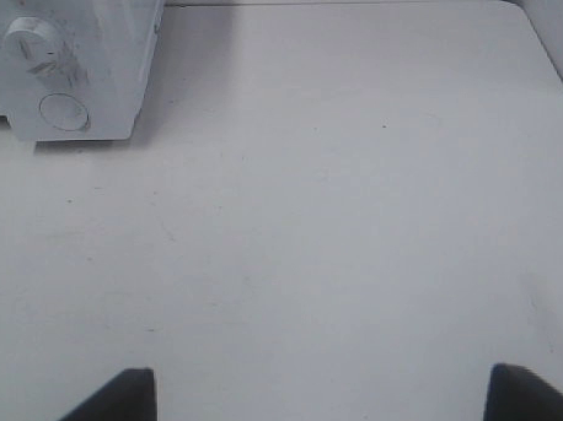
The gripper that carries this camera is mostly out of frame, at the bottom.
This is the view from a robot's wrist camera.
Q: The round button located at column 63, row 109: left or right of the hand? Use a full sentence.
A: Aligning the TCP with the round button located at column 63, row 109 requires a shift to the left.
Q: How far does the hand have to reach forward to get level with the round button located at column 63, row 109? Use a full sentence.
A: Along the gripper's pointing direction, the round button located at column 63, row 109 lies ahead of the fingertips by 398 millimetres.
